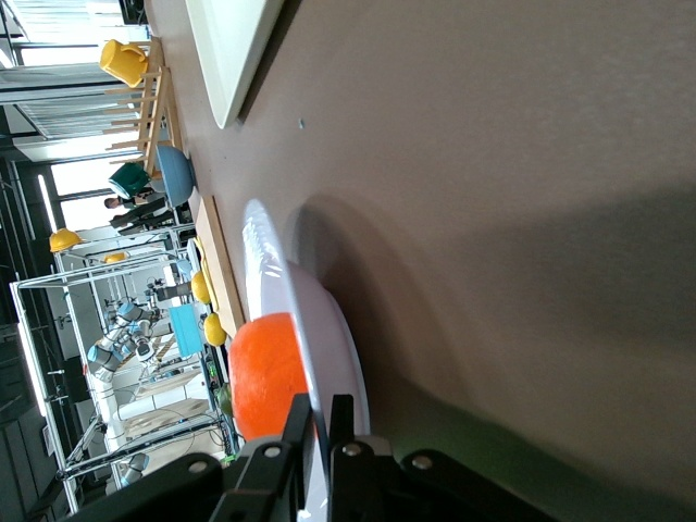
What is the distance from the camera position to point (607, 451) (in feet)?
0.307

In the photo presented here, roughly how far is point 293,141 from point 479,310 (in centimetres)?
16.2

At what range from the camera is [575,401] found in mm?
99

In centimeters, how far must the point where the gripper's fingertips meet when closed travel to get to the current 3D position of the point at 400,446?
5.7

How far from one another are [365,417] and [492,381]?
0.064 meters

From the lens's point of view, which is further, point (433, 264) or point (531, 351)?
point (433, 264)

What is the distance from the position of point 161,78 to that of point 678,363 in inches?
37.96

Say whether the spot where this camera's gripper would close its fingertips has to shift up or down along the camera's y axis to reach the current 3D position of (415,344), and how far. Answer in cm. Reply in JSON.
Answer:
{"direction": "up", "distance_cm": 2.8}

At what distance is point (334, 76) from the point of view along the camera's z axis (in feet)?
0.577

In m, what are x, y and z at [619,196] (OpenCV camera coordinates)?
(0.051, -0.013, 0.079)

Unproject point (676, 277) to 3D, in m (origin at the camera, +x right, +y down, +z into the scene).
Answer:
(0.057, 0.003, 0.072)

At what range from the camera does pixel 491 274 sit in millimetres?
116

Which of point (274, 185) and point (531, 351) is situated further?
point (274, 185)

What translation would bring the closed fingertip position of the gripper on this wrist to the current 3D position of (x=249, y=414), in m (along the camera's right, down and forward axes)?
(-0.036, 0.010, 0.029)

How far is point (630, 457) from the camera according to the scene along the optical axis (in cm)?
8.9

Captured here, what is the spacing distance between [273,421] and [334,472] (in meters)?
0.089

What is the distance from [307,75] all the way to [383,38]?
0.245ft

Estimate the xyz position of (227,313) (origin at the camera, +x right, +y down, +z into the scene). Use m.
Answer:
(-0.210, 0.087, 0.721)

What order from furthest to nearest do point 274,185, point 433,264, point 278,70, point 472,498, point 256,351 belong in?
point 274,185, point 278,70, point 256,351, point 433,264, point 472,498

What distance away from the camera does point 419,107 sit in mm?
128

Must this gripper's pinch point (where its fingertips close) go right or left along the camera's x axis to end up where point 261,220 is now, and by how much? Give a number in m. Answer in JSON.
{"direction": "left", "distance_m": 0.038}

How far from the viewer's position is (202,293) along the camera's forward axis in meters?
1.019

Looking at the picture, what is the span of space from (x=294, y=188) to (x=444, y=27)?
163 millimetres

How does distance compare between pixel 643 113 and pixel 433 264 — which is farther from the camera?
pixel 433 264

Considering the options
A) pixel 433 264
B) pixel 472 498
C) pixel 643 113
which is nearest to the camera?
pixel 643 113

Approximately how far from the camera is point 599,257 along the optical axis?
0.085 metres

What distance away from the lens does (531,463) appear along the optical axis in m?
0.117
